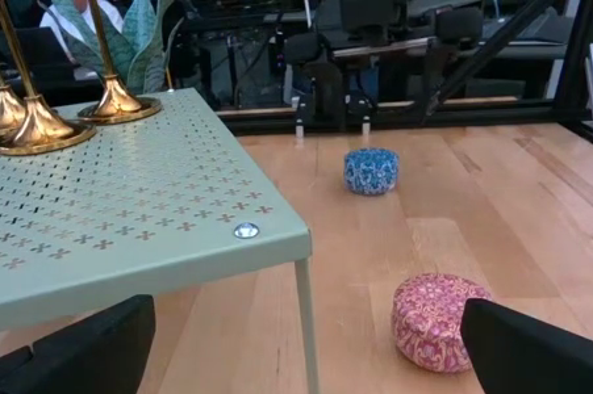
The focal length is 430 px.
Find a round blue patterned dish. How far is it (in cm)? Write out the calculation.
Pixel: (370, 162)
Endpoints: (345, 172), (397, 172)
Size in the image = 397 − 345 = 52 px
Actual size ≈ 6.0 cm
Depth = focal length × actual size ÷ size in the image = 430 × 6.0 ÷ 52 = 49.6 cm
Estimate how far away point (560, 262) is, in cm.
36.6
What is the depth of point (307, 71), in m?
0.45
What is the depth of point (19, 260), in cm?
15.9
